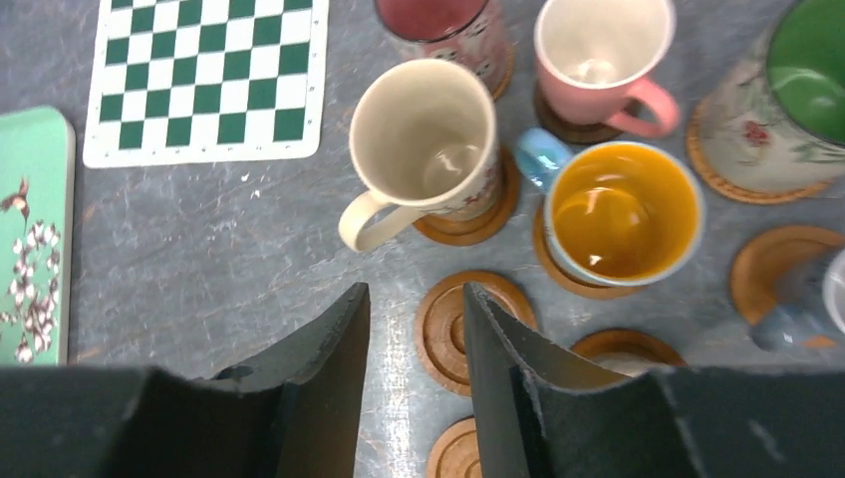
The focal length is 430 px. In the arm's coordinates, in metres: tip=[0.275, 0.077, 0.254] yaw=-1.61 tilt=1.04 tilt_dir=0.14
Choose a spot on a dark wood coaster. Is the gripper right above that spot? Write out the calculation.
Dark wood coaster: at (573, 133)
Going straight down, the gripper lands at: (498, 292)
Gap right in the picture ~ 0.069 m
Gap up in the picture ~ 0.137 m
Picture right, in the arm's axes = (cos(yaw), sin(yaw)) = (cos(-1.61), sin(-1.61)) = (-0.039, -0.999)
Picture up, in the arm's axes = (-sin(yaw), cos(yaw)) = (0.999, -0.039)
Move = gap right * picture right + gap up * picture up = 0.069 * (-0.039, -0.999) + 0.137 * (0.999, -0.039) = (0.134, -0.074) m
Goal = tip + move = (0.275, 0.077) + (0.134, -0.074) = (0.409, 0.003) m
Distance to move = sqrt(0.134**2 + (-0.074)**2) = 0.153 m
Lined up (within 0.02 m)? 0.153 >= 0.02, so no
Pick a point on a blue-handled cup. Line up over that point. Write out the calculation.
Blue-handled cup: at (623, 206)
Going straight down, the gripper lands at: (498, 292)
Gap right in the picture ~ 0.103 m
Gap up in the picture ~ 0.069 m
Picture right, in the arm's axes = (cos(yaw), sin(yaw)) = (cos(-1.61), sin(-1.61)) = (-0.039, -0.999)
Picture up, in the arm's axes = (-sin(yaw), cos(yaw)) = (0.999, -0.039)
Move = gap right * picture right + gap up * picture up = 0.103 * (-0.039, -0.999) + 0.069 * (0.999, -0.039) = (0.065, -0.106) m
Goal = tip + move = (0.275, 0.077) + (0.065, -0.106) = (0.340, -0.029) m
Distance to move = sqrt(0.065**2 + (-0.106)**2) = 0.124 m
Lined up already (within 0.02 m)? 0.124 >= 0.02, so no
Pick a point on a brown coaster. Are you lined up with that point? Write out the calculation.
Brown coaster: at (790, 244)
Going straight down, the gripper lands at: (498, 292)
Gap right in the picture ~ 0.220 m
Gap up in the picture ~ 0.036 m
Picture right, in the arm's axes = (cos(yaw), sin(yaw)) = (cos(-1.61), sin(-1.61)) = (-0.039, -0.999)
Picture up, in the arm's axes = (-sin(yaw), cos(yaw)) = (0.999, -0.039)
Move = gap right * picture right + gap up * picture up = 0.220 * (-0.039, -0.999) + 0.036 * (0.999, -0.039) = (0.027, -0.221) m
Goal = tip + move = (0.275, 0.077) + (0.027, -0.221) = (0.302, -0.144) m
Distance to move = sqrt(0.027**2 + (-0.221)**2) = 0.223 m
Lined up (within 0.02 m)? 0.223 >= 0.02, so no
